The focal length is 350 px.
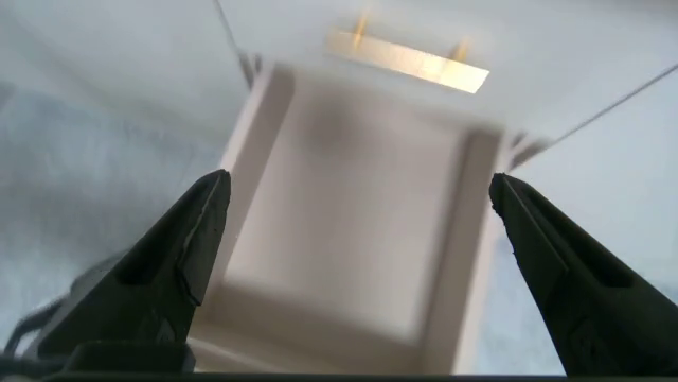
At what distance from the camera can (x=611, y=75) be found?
0.228 metres

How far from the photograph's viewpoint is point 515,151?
36.7 centimetres

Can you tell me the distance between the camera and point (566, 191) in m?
0.422

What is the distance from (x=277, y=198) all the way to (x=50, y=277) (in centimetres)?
73.7

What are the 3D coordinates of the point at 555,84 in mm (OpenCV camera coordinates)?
(159, -77, 251)

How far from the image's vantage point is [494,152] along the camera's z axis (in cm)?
42.0

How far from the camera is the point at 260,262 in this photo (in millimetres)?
528

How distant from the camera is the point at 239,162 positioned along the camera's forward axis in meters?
0.410

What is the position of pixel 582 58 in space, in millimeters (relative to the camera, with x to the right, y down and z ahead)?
(158, -85, 221)

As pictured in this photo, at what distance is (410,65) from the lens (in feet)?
0.914

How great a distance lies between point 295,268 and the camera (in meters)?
0.521

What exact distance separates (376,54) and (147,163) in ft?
2.655

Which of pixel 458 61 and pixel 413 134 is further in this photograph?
pixel 413 134

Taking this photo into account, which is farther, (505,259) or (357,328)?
(505,259)

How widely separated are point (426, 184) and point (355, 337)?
252 millimetres

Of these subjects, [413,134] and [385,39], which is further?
[413,134]

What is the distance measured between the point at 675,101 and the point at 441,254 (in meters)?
0.321
